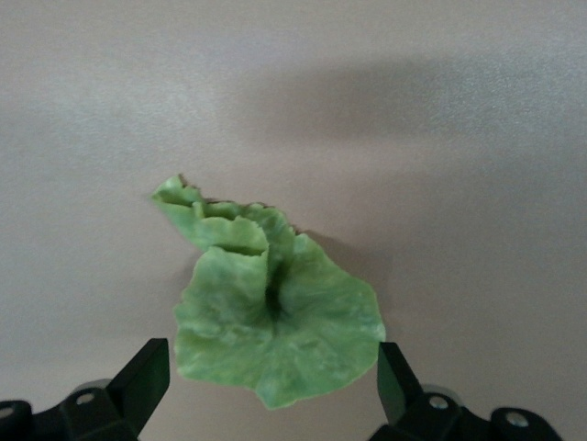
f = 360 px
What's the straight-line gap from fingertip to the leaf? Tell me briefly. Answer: 2.8 cm in a straight line.
